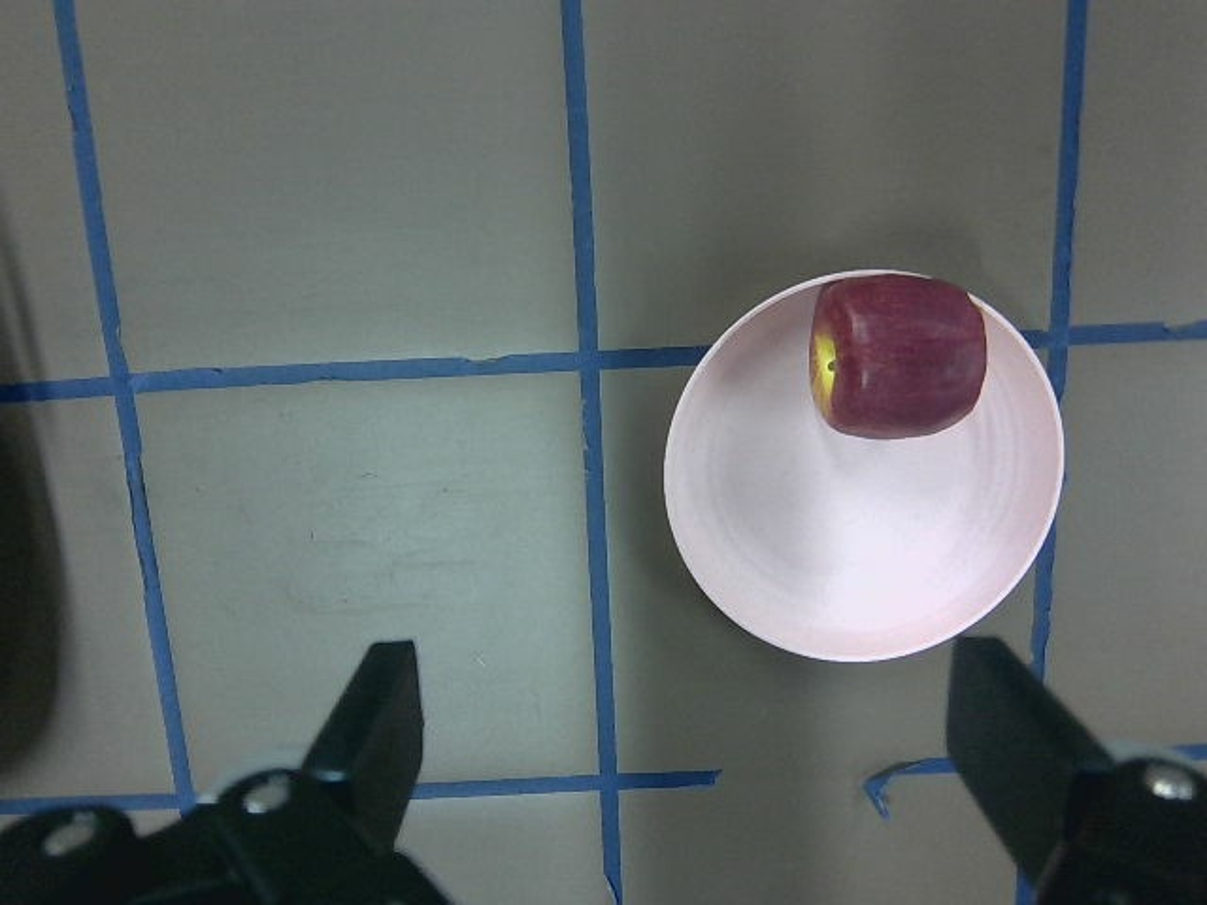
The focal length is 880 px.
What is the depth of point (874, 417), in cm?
38.8
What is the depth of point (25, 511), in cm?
46.3
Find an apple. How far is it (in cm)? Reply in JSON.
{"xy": [898, 353], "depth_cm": 37.7}
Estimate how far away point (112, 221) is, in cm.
43.5
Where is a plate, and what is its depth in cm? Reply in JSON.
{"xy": [849, 566], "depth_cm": 46.9}
